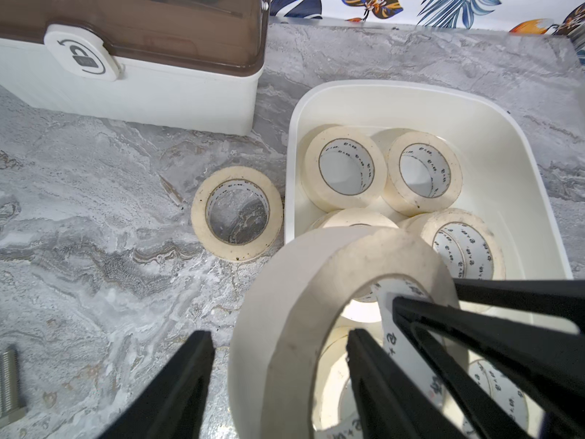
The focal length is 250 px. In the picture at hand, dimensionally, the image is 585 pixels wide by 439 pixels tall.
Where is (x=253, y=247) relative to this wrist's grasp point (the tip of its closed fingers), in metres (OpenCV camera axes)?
(-0.043, -0.015, 0.199)

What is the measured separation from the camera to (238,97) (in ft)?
0.878

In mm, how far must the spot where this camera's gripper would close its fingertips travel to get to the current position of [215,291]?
237

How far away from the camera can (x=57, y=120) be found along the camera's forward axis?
32.1 centimetres

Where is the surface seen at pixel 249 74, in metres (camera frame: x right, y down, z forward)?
(-0.042, -0.134, 0.234)

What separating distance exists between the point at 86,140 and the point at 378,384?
42.4 centimetres

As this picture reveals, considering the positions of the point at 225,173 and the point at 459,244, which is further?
the point at 459,244

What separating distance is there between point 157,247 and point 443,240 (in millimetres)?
373

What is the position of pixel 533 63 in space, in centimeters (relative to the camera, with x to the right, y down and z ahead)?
(48.9, -29.7, 50.8)

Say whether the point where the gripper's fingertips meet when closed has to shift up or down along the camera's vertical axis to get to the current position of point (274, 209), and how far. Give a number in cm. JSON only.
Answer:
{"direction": "up", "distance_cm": 5.8}

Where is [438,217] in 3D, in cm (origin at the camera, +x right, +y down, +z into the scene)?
(18.4, -0.4, 32.1)

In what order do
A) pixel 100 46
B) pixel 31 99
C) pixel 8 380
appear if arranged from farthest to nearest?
pixel 31 99 → pixel 8 380 → pixel 100 46

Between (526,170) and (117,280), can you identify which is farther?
(526,170)

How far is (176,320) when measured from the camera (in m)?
0.297

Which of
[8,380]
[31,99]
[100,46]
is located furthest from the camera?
[31,99]

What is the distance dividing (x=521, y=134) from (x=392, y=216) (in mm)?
189

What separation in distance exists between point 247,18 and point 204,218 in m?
0.197

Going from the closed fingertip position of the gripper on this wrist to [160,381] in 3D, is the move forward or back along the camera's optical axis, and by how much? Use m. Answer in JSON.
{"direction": "back", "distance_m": 0.030}

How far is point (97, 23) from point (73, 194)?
205 millimetres

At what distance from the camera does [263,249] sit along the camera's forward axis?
299 mm

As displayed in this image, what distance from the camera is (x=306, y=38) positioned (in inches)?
16.70

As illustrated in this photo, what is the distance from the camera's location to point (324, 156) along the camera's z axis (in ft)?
1.235

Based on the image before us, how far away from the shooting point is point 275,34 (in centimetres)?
41.5

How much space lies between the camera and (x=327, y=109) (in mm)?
331

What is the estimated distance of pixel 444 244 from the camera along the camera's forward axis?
33.8cm

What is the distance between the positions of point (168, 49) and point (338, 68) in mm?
299

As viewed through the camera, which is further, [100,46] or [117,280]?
[117,280]
